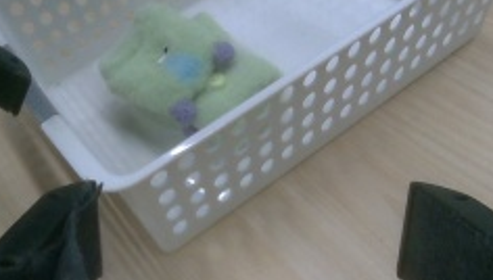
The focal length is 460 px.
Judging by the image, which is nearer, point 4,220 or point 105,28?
point 4,220

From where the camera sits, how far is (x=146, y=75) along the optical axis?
28.5 centimetres

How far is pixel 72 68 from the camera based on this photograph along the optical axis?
361 millimetres

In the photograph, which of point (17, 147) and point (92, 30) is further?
point (92, 30)

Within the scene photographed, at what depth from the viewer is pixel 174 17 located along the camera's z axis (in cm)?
29.5

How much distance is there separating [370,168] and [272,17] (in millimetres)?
164

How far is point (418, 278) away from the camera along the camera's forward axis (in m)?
0.10

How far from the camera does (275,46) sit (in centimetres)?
35.6

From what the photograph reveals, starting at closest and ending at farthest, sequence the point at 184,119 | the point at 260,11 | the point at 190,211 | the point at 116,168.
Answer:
the point at 190,211 < the point at 184,119 < the point at 116,168 < the point at 260,11

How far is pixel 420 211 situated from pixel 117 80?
0.23 m

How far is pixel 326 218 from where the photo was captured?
257 mm

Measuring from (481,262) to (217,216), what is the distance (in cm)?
18.7

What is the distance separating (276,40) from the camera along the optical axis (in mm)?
360

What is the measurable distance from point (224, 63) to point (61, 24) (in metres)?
0.14

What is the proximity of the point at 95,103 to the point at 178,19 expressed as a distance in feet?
0.32

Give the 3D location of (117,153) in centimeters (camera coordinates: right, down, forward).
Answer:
(-8.8, 0.9, 30.4)

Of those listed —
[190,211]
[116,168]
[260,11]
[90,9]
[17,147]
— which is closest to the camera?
[190,211]

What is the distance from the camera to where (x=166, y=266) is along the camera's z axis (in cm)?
24.7

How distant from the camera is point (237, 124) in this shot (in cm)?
21.2

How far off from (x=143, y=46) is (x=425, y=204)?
242 mm

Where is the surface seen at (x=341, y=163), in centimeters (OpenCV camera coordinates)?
(5.7, 1.5, 28.0)

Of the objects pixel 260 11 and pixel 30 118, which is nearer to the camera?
pixel 30 118

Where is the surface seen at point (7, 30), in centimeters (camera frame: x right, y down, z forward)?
(-16.9, -7.7, 31.2)
